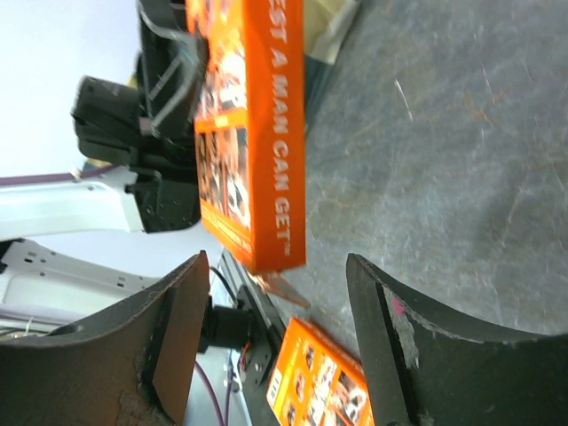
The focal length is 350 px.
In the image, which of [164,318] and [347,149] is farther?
[347,149]

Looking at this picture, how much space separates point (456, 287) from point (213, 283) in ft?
2.156

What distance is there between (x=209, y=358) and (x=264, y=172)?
660mm

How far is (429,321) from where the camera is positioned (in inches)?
3.01

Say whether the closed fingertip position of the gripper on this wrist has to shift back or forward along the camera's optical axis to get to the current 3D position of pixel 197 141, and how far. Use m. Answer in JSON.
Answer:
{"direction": "forward", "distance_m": 0.066}

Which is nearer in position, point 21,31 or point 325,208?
point 325,208

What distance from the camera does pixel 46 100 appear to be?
25.42 inches

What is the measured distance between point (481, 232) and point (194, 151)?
0.794 ft

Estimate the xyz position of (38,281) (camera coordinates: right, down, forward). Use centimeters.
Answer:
(-27.6, 7.7, 38.9)

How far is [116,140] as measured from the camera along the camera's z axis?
304mm

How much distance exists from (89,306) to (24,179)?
0.552ft

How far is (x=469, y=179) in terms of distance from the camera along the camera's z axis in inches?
10.43

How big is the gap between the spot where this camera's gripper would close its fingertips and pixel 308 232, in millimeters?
329

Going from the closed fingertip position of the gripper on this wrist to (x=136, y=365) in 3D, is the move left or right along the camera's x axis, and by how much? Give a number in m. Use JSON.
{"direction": "left", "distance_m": 0.030}

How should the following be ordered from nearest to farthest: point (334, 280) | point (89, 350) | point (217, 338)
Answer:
point (89, 350) → point (334, 280) → point (217, 338)

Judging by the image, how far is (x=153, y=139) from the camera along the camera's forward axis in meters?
0.314

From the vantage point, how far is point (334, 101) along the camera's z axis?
20.31 inches

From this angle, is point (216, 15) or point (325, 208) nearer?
point (216, 15)

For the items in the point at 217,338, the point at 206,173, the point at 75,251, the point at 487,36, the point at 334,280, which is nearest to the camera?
the point at 206,173

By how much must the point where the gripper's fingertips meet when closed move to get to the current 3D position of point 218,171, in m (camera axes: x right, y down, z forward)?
(-0.031, -0.042, 0.028)

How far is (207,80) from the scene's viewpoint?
177 mm

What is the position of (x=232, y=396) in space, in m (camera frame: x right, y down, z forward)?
(-0.079, 0.290, 0.549)

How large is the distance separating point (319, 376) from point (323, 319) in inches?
2.93

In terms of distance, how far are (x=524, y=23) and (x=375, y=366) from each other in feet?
0.942

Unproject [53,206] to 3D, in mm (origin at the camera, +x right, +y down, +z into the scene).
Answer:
(-224, -7, 336)

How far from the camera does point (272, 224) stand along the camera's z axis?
0.140 meters

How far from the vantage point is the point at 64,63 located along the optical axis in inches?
25.12
